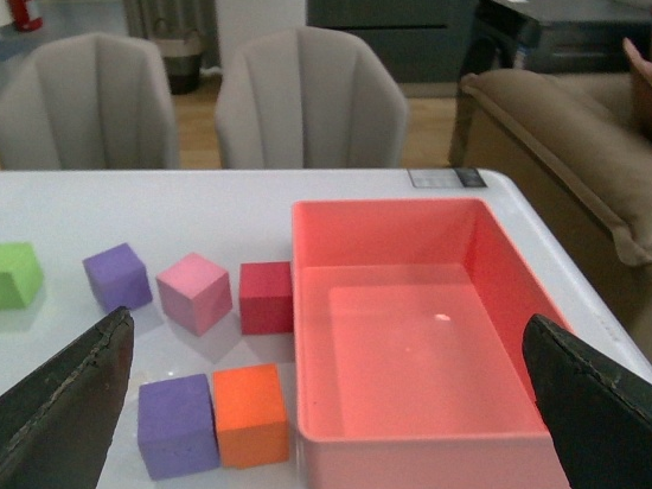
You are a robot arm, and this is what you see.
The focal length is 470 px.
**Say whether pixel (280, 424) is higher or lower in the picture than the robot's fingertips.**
lower

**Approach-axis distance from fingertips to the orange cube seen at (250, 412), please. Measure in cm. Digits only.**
19.1

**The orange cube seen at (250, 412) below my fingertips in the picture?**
yes

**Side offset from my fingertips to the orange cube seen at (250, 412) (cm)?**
4.2 to the left

